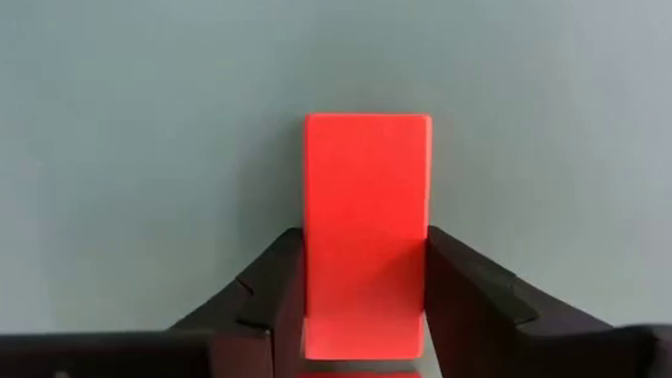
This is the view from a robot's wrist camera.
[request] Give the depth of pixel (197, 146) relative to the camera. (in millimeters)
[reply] 108
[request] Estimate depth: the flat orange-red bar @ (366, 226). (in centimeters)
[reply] 9.6
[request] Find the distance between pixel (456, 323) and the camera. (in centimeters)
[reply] 8.1
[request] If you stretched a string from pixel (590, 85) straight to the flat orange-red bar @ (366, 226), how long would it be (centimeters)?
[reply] 7.5
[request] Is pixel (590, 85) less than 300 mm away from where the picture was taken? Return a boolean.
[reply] true
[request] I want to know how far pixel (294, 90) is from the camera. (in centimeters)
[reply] 10.7
